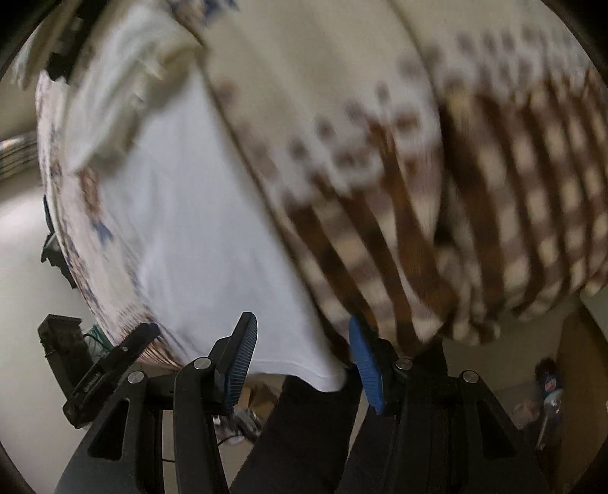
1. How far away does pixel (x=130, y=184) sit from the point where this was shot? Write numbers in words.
twenty centimetres
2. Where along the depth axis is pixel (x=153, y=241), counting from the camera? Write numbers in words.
twenty-one centimetres
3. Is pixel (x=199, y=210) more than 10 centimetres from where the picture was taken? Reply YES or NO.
YES
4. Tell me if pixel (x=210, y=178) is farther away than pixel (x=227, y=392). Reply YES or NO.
YES
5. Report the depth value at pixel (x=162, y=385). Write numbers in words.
six centimetres
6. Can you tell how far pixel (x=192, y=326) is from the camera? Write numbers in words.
twenty-three centimetres
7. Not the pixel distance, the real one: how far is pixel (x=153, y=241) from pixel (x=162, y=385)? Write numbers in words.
nineteen centimetres
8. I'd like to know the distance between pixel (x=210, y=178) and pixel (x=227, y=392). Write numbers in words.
fourteen centimetres
